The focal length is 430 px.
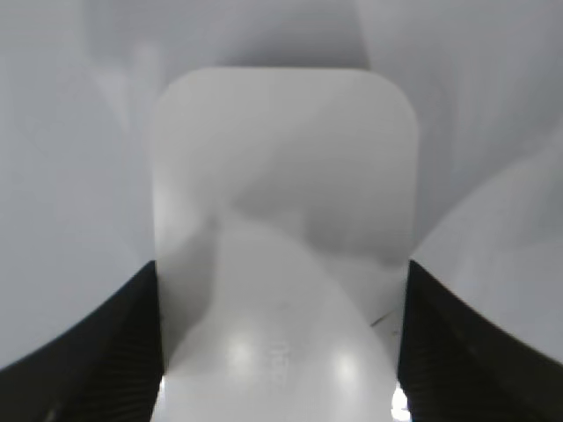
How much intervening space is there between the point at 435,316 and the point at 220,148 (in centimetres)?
5.8

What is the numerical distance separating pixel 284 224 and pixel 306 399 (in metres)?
0.050

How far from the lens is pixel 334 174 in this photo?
0.326ft

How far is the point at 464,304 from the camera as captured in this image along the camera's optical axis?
92 millimetres

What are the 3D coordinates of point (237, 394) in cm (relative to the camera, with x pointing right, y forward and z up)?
(-1.2, 11.5, -5.3)

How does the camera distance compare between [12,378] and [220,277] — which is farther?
[220,277]

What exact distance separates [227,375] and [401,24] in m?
0.100

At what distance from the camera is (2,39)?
0.355 ft

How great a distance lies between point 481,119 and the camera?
115 mm

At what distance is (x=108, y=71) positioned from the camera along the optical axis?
0.364ft

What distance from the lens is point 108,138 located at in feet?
0.382

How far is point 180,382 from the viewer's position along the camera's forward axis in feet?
0.371

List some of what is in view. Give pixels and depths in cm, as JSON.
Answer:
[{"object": "eraser", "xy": [281, 176], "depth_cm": 9.9}]

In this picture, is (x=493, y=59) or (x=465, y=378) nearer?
(x=465, y=378)

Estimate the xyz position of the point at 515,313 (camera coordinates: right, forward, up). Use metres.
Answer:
(0.072, 0.135, -0.037)

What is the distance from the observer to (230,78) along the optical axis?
0.095 m

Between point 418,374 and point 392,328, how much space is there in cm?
1.3
